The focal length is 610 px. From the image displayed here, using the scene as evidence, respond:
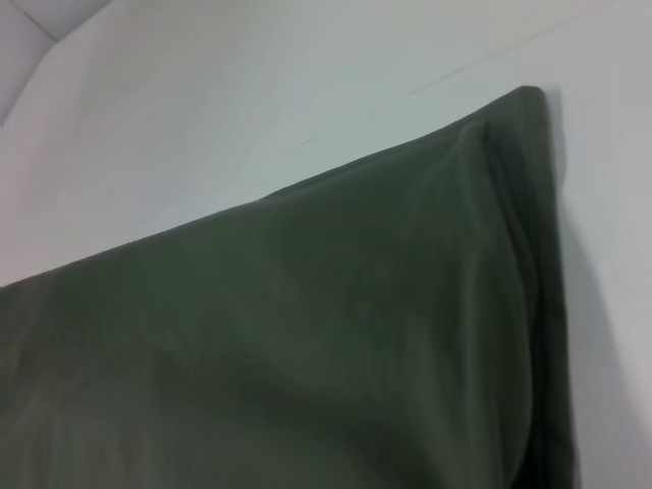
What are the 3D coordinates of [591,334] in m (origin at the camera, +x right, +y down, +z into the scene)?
(0.096, 0.032, 0.231)

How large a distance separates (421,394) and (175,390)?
0.160m

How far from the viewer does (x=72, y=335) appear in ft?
1.513

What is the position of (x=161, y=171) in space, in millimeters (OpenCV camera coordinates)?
(-149, -67, 544)

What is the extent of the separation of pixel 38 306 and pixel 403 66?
36.5 centimetres

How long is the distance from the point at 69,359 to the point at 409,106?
0.294 m

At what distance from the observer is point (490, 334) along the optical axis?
0.250 m

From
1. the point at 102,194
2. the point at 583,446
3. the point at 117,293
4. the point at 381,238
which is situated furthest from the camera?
the point at 102,194

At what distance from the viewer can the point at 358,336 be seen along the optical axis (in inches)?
11.42

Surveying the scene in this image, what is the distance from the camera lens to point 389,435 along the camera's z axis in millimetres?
252

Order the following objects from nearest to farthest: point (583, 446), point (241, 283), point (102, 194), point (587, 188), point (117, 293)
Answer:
point (583, 446) → point (587, 188) → point (241, 283) → point (117, 293) → point (102, 194)

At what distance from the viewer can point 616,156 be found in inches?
10.56

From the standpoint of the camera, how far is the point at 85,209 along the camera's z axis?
0.603 meters

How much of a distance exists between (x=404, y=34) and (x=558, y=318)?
0.844ft

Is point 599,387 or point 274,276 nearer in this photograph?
point 599,387

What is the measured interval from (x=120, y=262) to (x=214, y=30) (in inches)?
12.13

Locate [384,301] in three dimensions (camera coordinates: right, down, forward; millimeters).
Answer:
(25, 25, 292)

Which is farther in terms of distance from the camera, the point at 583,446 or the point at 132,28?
the point at 132,28

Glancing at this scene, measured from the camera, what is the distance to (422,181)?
1.061ft

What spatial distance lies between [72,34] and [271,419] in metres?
1.027

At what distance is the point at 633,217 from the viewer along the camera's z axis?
24.8cm

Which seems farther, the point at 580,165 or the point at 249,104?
the point at 249,104

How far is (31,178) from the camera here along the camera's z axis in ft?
2.527
